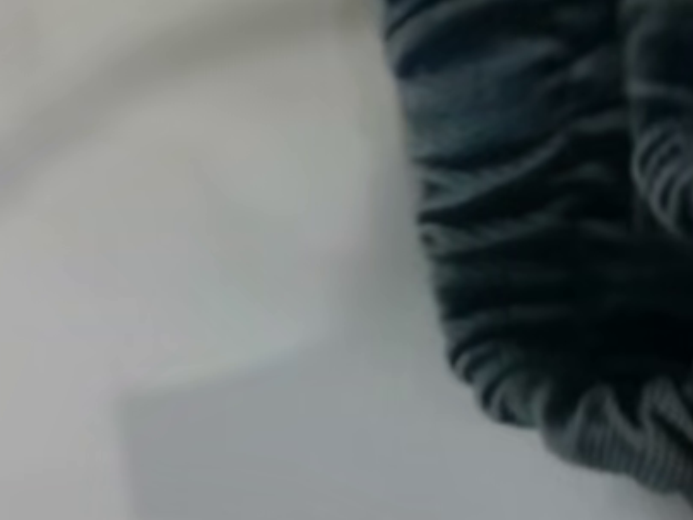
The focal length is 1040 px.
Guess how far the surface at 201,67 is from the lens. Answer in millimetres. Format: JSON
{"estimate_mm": 122}
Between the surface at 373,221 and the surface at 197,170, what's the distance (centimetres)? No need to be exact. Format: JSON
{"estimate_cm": 2}
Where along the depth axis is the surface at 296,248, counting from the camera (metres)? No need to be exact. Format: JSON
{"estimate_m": 0.13}
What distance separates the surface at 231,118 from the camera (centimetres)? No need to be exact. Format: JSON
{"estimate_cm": 12}
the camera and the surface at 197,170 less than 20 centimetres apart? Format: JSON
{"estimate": true}
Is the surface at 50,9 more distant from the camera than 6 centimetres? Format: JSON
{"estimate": true}
